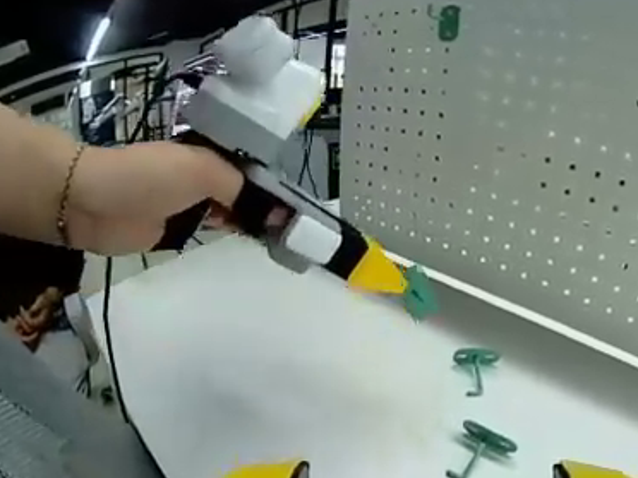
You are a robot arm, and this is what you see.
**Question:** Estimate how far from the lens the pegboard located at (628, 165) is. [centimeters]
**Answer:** 22.7 centimeters

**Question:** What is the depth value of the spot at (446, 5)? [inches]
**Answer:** 12.9 inches

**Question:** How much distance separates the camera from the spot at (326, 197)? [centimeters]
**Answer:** 244.3 centimeters

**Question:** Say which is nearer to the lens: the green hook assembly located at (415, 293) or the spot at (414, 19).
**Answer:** the green hook assembly located at (415, 293)

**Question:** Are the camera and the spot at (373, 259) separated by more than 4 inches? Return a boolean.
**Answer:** true

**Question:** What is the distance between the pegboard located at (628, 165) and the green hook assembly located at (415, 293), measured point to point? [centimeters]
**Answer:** 22.5 centimeters

